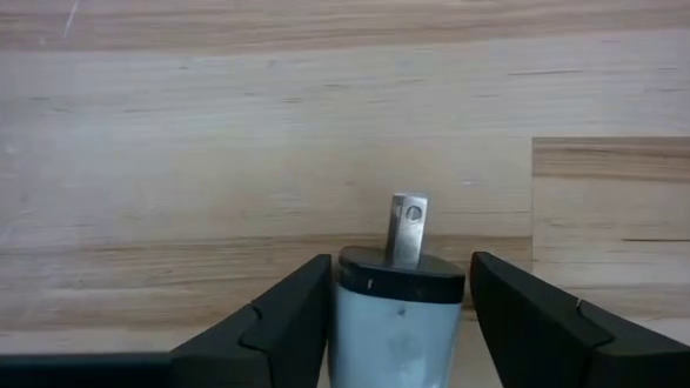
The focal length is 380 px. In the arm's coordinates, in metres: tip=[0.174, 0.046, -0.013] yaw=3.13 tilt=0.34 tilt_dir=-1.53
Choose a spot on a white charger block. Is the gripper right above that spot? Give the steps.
White charger block: at (395, 334)
Where the gripper would land: (412, 276)
Gap right in the image: about -0.006 m
Gap up in the image: about -0.006 m
Image right, in the arm's axes = (cos(yaw), sin(yaw)) = (cos(3.13), sin(3.13)) = (-1.000, 0.012)
Image up, in the arm's axes = (-sin(yaw), cos(yaw)) = (-0.012, -1.000)
Move = gap right * image right + gap up * image up = -0.006 * (-1.000, 0.012) + (-0.006) * (-0.012, -1.000) = (0.006, 0.006) m
New position = tip + move = (0.174, 0.046) + (0.006, 0.006) = (0.180, 0.052) m
Length of the move = sqrt(0.006^2 + 0.006^2) = 0.008 m
Lined up (within 0.02 m)? 0.008 < 0.02, so yes
